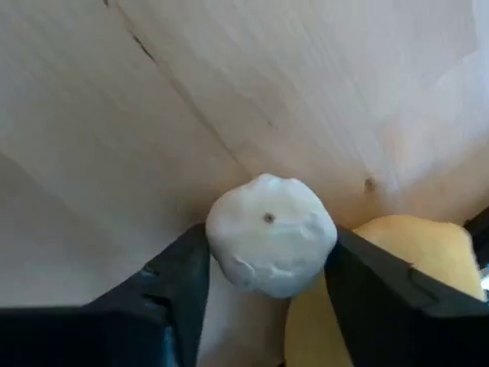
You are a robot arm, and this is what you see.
Does the garlic bulb surpass 0.08 meters in width?
Answer:
no
